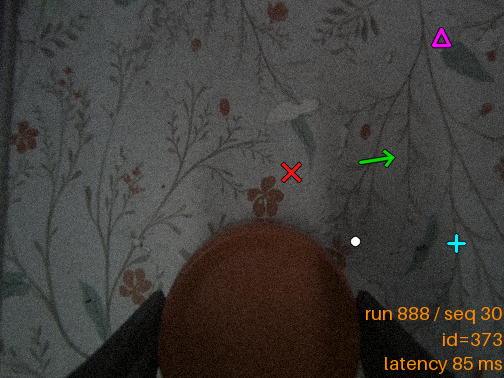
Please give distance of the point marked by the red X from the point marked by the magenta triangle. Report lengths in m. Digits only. 0.116
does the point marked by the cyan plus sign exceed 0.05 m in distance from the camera Yep.
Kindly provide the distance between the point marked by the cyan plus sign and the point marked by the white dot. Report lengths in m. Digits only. 0.055
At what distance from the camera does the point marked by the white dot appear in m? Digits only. 0.110
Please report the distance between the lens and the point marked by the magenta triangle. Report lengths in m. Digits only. 0.116
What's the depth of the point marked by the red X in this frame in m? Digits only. 0.113
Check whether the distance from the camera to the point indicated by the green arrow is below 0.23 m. Yep.
